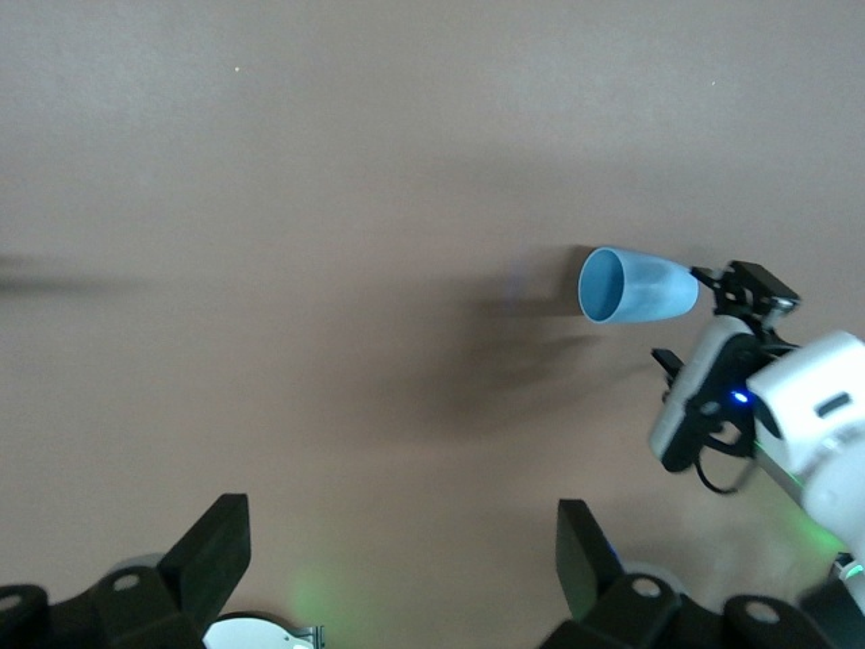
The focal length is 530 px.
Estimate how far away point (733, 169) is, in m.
0.561
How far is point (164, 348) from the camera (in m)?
0.505
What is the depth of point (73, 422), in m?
0.514
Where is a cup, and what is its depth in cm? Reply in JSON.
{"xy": [626, 284], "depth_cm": 50.5}
